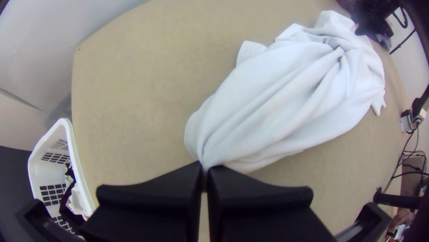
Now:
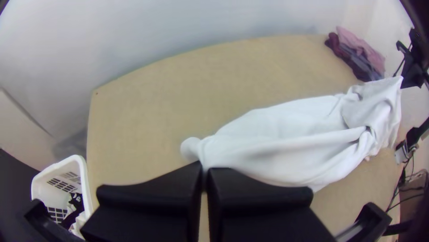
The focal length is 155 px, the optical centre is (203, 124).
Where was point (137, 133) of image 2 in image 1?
[122, 78]
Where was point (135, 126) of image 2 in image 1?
[120, 71]
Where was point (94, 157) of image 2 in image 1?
[80, 116]
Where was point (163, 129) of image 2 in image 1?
[151, 68]
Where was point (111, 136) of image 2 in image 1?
[95, 88]
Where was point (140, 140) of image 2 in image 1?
[126, 84]
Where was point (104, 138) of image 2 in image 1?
[88, 92]
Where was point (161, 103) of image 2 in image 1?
[148, 42]
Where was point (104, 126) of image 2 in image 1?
[88, 79]
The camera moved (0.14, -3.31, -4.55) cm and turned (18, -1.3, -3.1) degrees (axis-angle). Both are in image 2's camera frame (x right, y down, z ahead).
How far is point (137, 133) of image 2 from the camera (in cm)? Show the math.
In image 1: (122, 78)
Lens distortion: too large to triangulate
Depth by eye ≈ 32.7 cm
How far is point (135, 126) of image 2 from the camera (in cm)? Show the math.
In image 1: (120, 71)
Lens distortion: too large to triangulate
Depth by eye ≈ 33.6 cm
